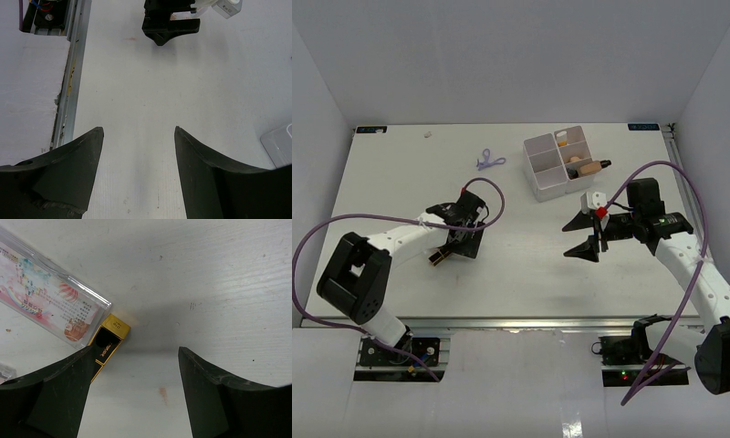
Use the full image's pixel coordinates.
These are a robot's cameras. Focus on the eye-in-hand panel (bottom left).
distance gripper fingertips→the black-gold lipstick located at (107, 347)?
approx 2.5 cm

gripper axis vs the printed pink label located at (50, 296): inside 3.7 cm? Return a boolean.
False

Ignoring left-right and up-down, how far ahead of the fingers along the tool axis is the printed pink label located at (50, 296)?
Looks like 3.5 cm.

